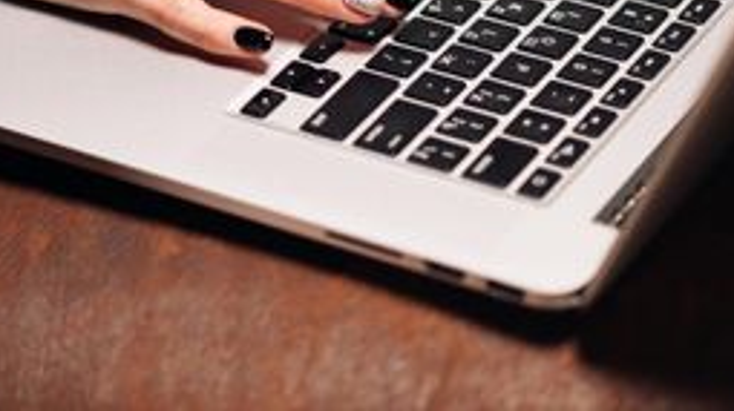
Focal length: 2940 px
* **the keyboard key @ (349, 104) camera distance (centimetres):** 107.6
